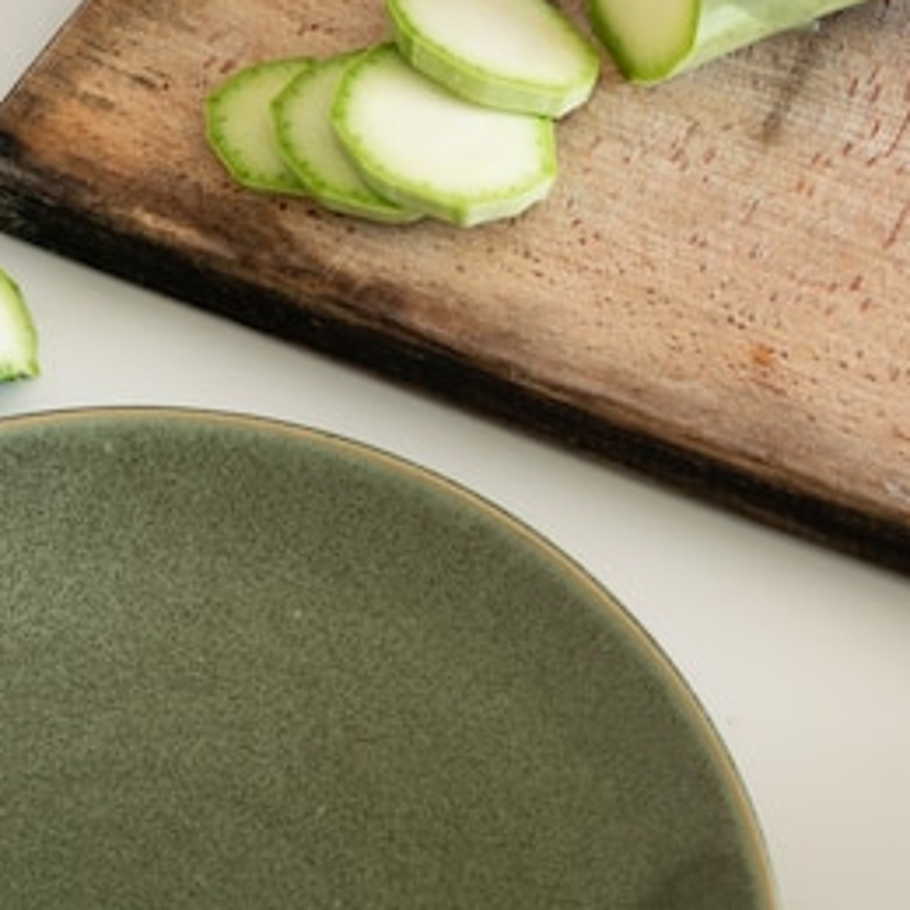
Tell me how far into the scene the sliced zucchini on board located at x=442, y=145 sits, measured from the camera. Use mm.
Its depth is about 839 mm.
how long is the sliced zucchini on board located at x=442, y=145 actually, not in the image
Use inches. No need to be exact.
My estimate is 2 in.
